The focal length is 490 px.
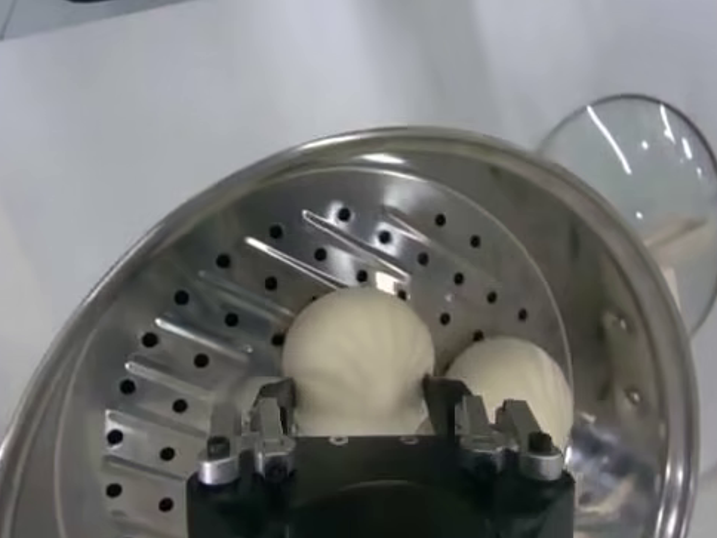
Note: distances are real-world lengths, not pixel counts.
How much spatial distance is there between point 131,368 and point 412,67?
1.080 ft

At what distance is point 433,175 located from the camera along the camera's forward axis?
255mm

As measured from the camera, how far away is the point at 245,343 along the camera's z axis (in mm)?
230

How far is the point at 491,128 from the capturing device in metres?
0.447

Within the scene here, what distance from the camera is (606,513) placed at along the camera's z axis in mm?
270

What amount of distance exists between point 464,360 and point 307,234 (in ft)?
0.356

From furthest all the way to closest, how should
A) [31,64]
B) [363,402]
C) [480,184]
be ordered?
[31,64], [480,184], [363,402]

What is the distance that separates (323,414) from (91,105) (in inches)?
10.60

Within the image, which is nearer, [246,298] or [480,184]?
[246,298]

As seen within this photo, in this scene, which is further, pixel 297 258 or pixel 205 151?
pixel 205 151

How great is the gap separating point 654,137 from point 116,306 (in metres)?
0.538

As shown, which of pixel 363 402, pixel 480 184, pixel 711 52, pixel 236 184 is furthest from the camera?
pixel 711 52

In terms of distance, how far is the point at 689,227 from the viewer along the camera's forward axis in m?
0.449

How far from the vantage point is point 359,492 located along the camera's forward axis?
5.26 inches

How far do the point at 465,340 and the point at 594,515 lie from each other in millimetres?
122

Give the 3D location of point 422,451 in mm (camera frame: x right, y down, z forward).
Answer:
(21, 58, 156)

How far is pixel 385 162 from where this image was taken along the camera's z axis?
0.805 ft

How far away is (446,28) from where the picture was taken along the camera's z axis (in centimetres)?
42.4

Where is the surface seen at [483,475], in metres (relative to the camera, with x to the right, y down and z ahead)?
(0.038, 0.062, 0.147)

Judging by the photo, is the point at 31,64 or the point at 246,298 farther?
the point at 31,64

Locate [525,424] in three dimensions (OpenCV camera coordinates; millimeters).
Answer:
(57, 53, 168)

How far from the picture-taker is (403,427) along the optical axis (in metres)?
0.221

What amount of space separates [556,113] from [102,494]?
0.470 meters
